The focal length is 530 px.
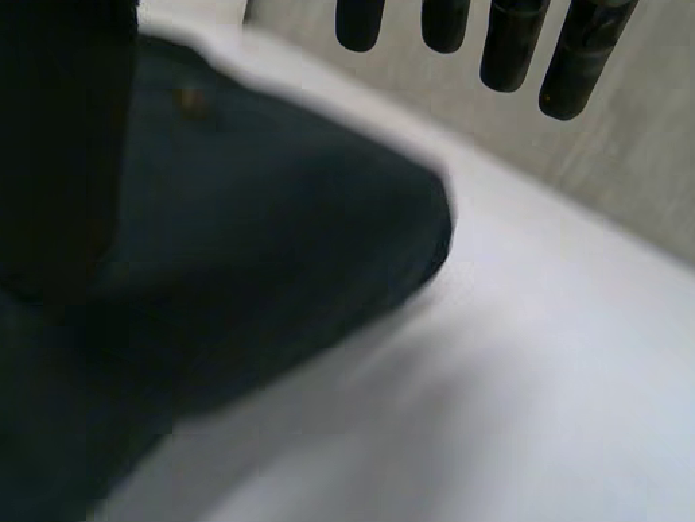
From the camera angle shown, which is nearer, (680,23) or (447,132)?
(680,23)

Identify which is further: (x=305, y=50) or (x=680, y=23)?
(x=305, y=50)

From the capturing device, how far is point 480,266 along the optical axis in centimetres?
43.7

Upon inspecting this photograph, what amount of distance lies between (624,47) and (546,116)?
9.9 cm

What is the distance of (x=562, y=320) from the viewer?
40.4 cm

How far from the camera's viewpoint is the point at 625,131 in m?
0.529

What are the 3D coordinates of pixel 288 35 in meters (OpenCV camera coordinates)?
(-0.091, -0.348, 0.803)

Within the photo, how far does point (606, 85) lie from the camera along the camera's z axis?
0.532 meters

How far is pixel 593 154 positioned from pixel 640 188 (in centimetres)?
5.8

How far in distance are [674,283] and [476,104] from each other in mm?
289

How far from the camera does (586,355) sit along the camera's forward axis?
1.242 ft

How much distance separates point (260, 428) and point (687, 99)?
0.485m

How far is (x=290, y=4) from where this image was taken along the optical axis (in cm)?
78.9

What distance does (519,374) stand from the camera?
346mm

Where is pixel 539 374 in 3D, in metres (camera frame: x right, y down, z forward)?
(0.125, 0.074, 0.351)

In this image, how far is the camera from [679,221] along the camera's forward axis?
1.695 ft

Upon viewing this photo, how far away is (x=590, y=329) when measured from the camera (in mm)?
404

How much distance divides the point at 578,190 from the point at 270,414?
1.452 ft

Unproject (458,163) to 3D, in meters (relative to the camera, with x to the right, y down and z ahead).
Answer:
(0.123, -0.108, 0.587)

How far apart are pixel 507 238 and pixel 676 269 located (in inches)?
7.02

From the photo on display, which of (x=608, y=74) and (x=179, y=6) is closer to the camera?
(x=608, y=74)
